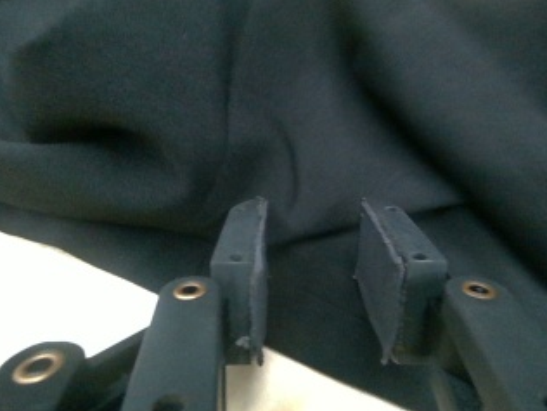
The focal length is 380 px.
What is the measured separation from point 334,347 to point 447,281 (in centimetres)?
3.9

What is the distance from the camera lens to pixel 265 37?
0.389ft

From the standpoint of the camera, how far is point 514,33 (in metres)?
0.130

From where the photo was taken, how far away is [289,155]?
122mm

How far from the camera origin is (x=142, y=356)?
0.054m

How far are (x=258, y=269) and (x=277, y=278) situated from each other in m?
0.028

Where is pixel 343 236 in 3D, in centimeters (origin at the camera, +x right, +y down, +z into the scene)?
(2.1, 0.9, 11.2)

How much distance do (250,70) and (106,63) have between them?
42mm

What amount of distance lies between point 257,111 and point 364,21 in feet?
0.147

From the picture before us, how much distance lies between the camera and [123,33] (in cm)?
9.9

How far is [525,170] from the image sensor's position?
108 millimetres

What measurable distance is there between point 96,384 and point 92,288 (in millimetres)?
46

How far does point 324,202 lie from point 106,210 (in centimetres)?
6.4

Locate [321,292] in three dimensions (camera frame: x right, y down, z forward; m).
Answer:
(0.013, 0.024, 0.103)

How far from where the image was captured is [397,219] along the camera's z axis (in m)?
0.088

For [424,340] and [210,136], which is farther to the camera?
[210,136]

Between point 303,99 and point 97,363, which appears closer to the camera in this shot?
point 97,363

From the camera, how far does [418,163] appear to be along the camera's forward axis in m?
0.124

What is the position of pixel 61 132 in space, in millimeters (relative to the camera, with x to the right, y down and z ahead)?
(-63, -21, 111)

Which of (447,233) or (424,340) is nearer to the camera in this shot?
(424,340)

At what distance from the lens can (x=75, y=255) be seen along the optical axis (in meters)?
0.109
